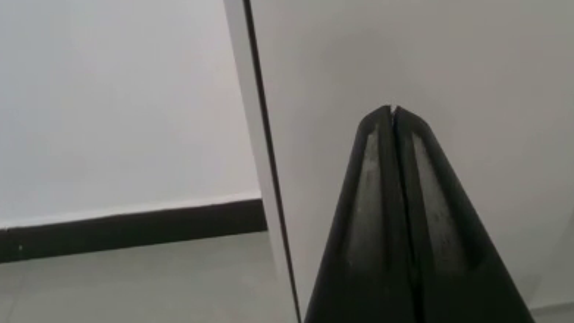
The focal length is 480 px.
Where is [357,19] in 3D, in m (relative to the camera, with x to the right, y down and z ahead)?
(0.037, -0.075, 0.246)

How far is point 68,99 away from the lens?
0.64 meters

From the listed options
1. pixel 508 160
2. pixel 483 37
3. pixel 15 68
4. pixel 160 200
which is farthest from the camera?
pixel 160 200

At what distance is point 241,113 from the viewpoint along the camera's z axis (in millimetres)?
663

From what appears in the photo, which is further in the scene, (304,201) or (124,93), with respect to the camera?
(124,93)

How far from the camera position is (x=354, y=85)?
276 mm

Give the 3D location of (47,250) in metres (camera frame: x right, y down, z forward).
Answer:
(-0.374, 0.140, 0.818)

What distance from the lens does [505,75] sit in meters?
0.28

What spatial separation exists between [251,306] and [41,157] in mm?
359

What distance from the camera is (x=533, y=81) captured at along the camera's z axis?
289 millimetres

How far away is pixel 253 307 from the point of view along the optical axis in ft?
2.40

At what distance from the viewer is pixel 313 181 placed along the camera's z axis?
0.33 meters

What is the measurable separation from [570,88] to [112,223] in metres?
0.69

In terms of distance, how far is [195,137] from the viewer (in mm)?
689

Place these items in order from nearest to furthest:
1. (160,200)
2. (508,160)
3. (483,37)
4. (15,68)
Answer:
(483,37) → (508,160) → (15,68) → (160,200)

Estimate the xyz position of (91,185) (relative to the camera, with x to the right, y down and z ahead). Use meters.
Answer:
(-0.281, 0.035, 0.744)

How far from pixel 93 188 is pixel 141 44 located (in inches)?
10.41

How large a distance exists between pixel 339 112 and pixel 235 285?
0.53 meters

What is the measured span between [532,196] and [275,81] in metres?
0.25

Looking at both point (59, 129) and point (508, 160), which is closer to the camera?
point (508, 160)

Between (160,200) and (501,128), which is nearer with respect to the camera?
(501,128)

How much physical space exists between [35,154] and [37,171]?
3.0 cm

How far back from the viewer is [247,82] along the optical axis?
0.27m
